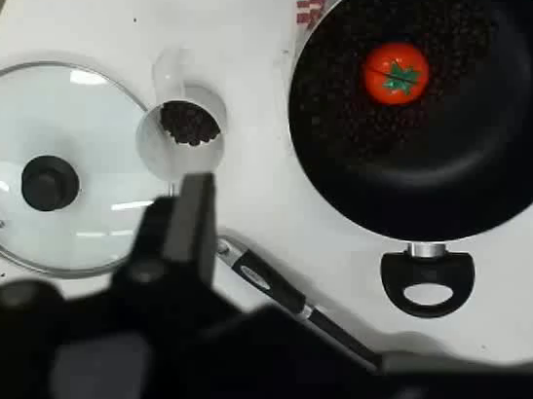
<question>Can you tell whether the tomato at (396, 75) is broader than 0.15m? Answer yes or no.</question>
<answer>no</answer>
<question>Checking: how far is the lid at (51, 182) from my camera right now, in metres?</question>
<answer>0.713m</answer>
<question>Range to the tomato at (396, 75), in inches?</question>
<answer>27.0in</answer>
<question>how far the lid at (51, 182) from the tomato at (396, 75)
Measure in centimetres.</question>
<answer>35.6cm</answer>
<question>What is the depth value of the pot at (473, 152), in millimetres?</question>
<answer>695mm</answer>
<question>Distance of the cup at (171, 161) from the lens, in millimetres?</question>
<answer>704mm</answer>
